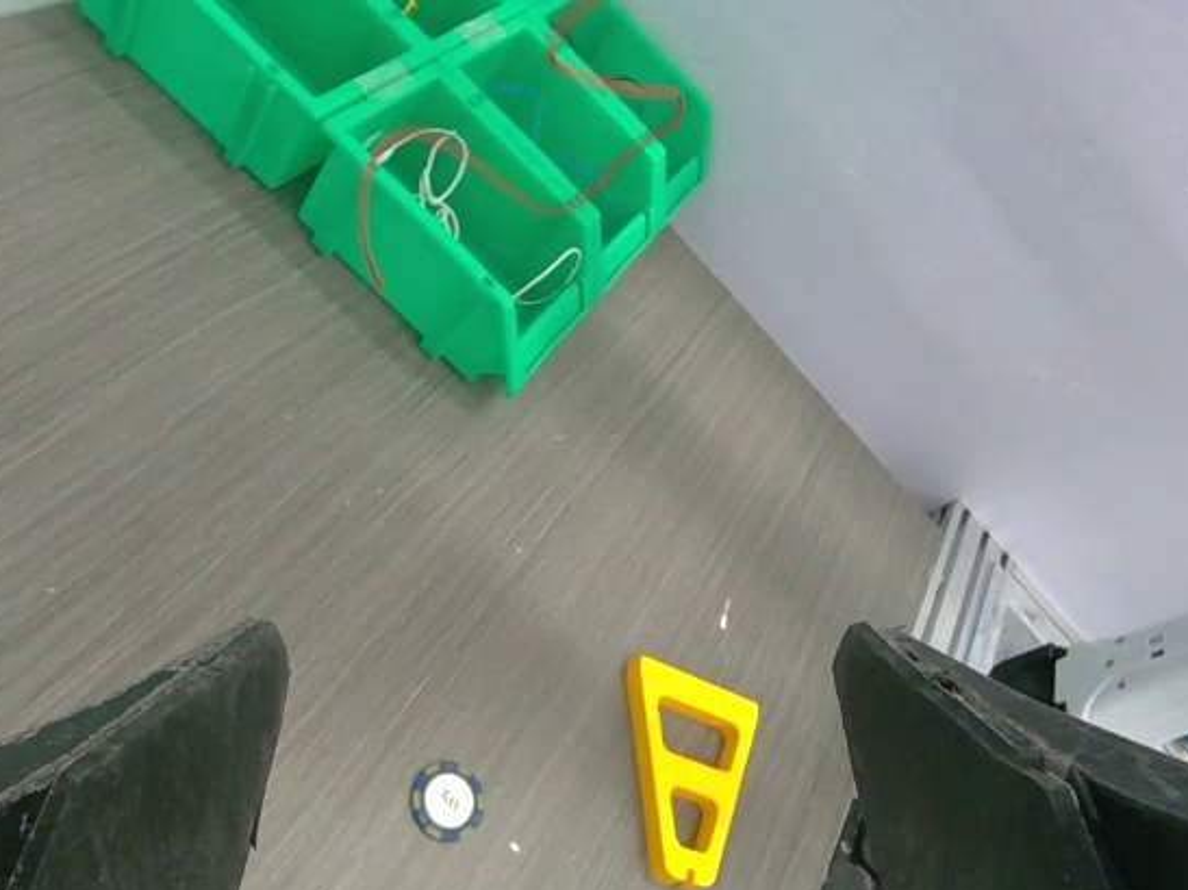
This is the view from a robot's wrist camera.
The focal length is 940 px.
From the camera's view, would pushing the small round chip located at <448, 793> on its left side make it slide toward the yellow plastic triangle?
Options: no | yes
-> yes
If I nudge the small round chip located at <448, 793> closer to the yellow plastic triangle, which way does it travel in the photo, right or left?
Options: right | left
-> right
